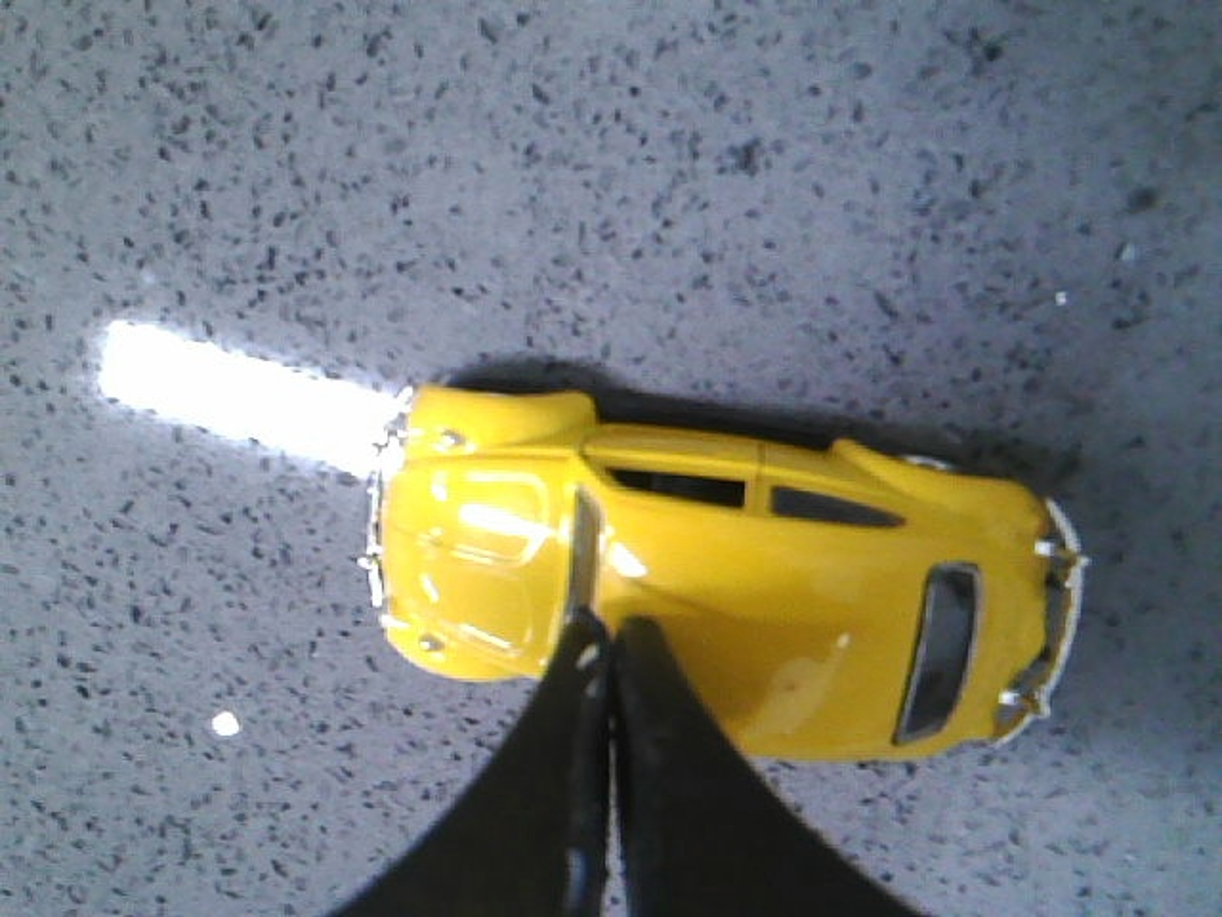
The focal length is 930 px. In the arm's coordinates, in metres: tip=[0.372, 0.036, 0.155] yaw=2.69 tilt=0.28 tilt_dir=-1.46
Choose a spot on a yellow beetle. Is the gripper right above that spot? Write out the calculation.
Yellow beetle: at (726, 595)
Where the gripper would land: (661, 582)
Gap right in the image: about 0.013 m
Gap up in the image: about 0.011 m
Image right, in the arm's axes = (cos(yaw), sin(yaw)) = (cos(2.69), sin(2.69)) = (-0.900, 0.436)
Image up, in the arm's axes = (-sin(yaw), cos(yaw)) = (-0.436, -0.900)
Move = gap right * image right + gap up * image up = 0.013 * (-0.900, 0.436) + 0.011 * (-0.436, -0.900) = (-0.016, -0.004) m
Goal = tip + move = (0.372, 0.036) + (-0.016, -0.004) = (0.356, 0.032) m
Distance to move = sqrt((-0.016)^2 + (-0.004)^2) = 0.016 m
Lined up (within 0.02 m)? 0.016 < 0.02, so yes
